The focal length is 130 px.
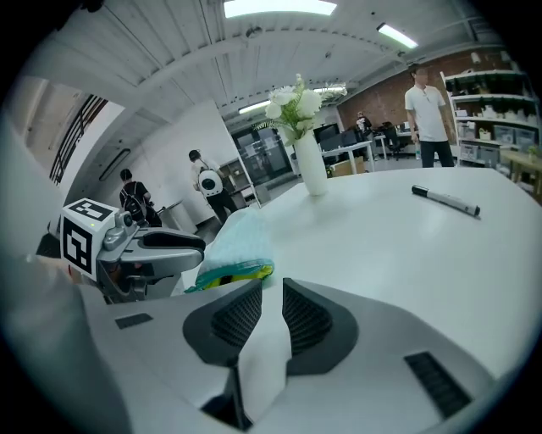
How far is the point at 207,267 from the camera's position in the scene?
0.539 ft

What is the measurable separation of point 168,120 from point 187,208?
1955 mm

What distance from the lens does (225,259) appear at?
0.546 feet

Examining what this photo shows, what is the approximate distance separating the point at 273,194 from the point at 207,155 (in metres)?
2.149

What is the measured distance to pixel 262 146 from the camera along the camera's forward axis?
4.486 m

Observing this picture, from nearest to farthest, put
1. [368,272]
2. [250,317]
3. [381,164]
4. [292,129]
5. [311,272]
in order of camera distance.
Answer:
[250,317], [368,272], [311,272], [292,129], [381,164]

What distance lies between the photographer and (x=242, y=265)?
0.521 ft

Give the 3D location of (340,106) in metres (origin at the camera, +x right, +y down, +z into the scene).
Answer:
(2.755, -4.439, 3.836)

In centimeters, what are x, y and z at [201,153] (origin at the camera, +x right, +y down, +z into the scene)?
(-151.4, -137.6, 240.0)

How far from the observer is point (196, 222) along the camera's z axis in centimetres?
276.3

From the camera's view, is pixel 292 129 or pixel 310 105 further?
pixel 292 129

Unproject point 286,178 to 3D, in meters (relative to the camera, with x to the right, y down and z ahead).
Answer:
(0.557, -1.485, 4.830)

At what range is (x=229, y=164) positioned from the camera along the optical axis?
2471mm

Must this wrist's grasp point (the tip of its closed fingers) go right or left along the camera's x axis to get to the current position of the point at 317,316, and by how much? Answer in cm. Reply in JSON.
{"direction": "right", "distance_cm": 3.3}

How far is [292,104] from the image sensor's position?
0.248 meters

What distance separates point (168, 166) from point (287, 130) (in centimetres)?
316.7

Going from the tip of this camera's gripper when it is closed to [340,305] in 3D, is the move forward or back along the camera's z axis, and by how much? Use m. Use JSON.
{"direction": "back", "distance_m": 0.048}

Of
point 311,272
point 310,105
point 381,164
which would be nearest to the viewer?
point 311,272

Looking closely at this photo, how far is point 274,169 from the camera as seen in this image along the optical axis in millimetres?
4867

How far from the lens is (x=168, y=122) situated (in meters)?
1.972

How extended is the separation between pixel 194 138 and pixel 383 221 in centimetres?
326.8

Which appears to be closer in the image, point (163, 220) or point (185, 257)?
point (185, 257)

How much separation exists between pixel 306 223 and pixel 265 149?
5.007 m

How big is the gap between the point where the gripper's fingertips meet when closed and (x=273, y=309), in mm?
58

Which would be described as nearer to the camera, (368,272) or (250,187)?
(368,272)

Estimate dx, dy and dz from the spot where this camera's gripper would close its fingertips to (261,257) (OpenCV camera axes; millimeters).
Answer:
(-8, 2, 64)

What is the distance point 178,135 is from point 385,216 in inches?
136.09
